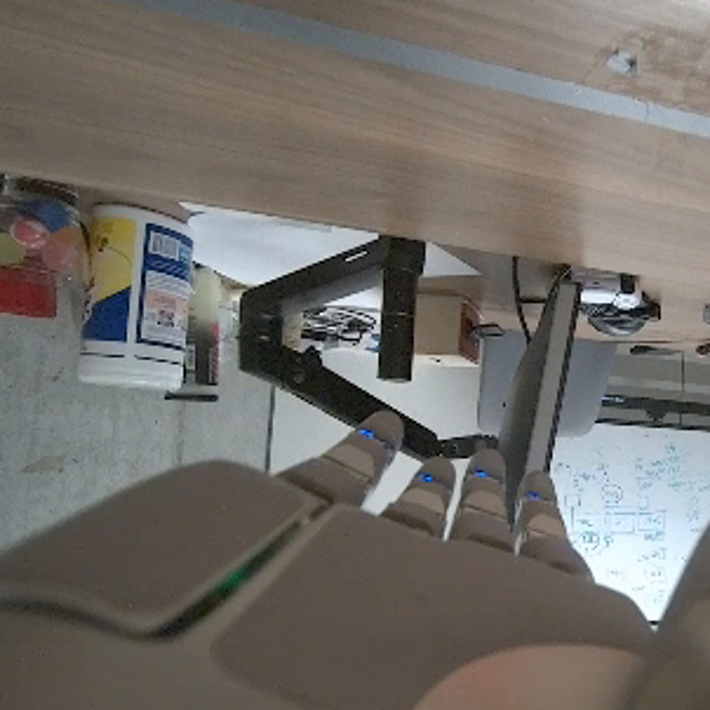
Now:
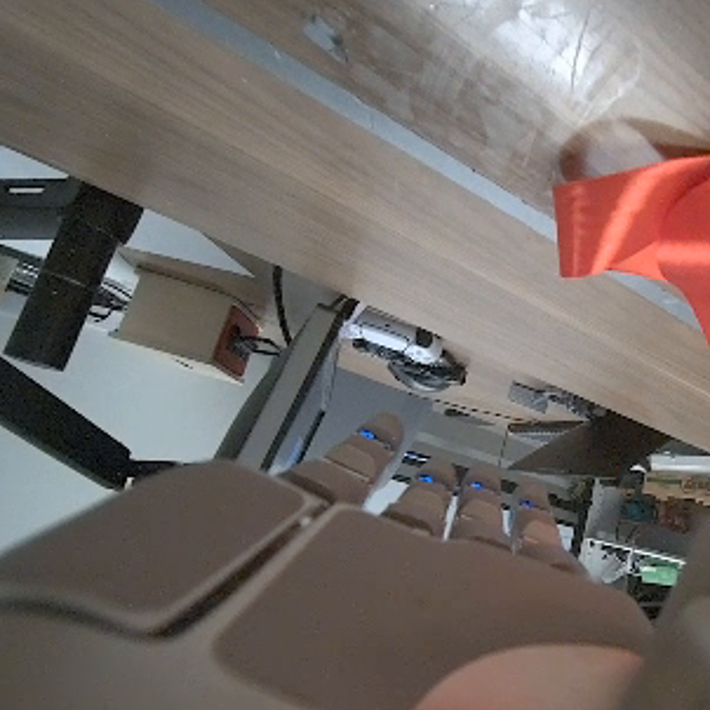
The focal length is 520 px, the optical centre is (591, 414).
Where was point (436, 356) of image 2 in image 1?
[639, 299]
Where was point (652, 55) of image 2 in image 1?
out of view
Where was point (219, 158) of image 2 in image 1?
[508, 186]
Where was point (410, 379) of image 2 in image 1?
[610, 327]
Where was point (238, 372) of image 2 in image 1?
[475, 356]
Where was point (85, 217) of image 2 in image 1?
[396, 263]
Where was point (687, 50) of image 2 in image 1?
out of view
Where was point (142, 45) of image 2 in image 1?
[475, 122]
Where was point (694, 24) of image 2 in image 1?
out of view
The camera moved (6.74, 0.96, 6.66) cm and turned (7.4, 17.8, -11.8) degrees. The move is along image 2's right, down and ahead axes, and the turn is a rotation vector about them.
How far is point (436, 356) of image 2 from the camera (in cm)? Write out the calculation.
Match in image 1: (639, 299)
Lens distortion: small, but non-square pixels can throw off triangulation
Estimated depth: about 75.7 cm
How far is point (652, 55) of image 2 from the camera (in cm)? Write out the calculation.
Match in image 1: out of view, so can't triangulate
Estimated depth: about 18.1 cm
